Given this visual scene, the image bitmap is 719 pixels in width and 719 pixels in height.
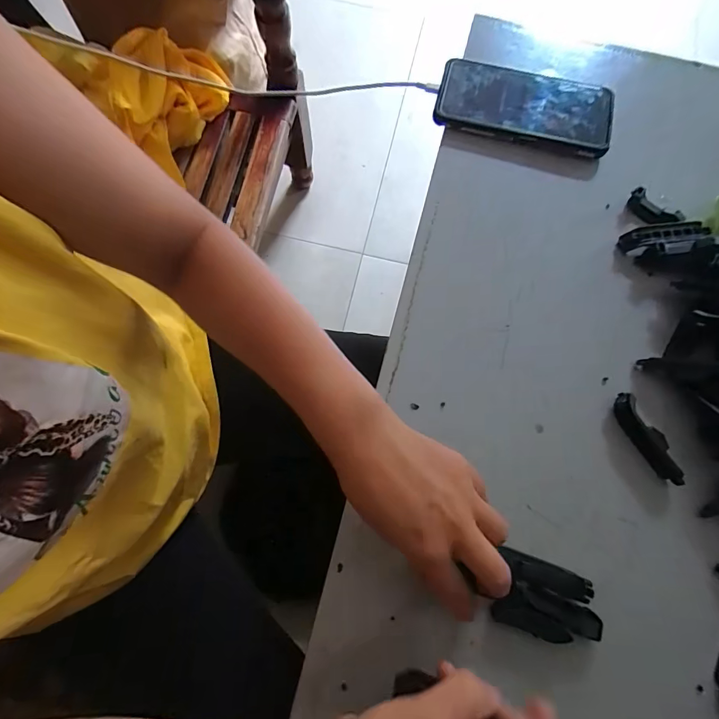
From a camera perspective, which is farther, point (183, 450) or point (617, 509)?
point (183, 450)

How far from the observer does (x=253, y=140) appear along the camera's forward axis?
711 mm

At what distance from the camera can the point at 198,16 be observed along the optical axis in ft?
2.340

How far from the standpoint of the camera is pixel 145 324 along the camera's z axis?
30.2 centimetres

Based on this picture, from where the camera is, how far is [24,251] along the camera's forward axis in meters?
0.184

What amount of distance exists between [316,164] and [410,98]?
291 millimetres

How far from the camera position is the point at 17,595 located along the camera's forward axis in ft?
0.762

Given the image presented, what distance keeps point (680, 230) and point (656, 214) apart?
25mm

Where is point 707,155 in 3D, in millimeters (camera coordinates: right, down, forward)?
(357, -209, 418)

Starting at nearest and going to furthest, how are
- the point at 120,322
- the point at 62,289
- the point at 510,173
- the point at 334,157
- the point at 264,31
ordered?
the point at 62,289, the point at 120,322, the point at 510,173, the point at 264,31, the point at 334,157

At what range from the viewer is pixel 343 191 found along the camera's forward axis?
1.163 m

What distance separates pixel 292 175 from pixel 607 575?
3.309 feet

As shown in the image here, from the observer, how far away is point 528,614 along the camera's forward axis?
27.9cm

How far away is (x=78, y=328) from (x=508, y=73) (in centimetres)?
44.2

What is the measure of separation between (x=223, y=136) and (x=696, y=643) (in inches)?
34.40

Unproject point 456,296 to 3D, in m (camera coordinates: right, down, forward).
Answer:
(0.084, -0.054, 0.352)

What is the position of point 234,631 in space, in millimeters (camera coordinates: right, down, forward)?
(-152, 331, 496)

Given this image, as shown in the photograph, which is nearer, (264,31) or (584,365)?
(584,365)

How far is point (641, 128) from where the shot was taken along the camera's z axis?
1.373ft

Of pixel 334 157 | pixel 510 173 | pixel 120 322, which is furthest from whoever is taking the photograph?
pixel 334 157

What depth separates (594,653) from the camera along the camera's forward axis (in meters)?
0.280

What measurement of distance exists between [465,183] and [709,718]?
0.441m

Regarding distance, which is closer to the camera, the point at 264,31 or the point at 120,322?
the point at 120,322
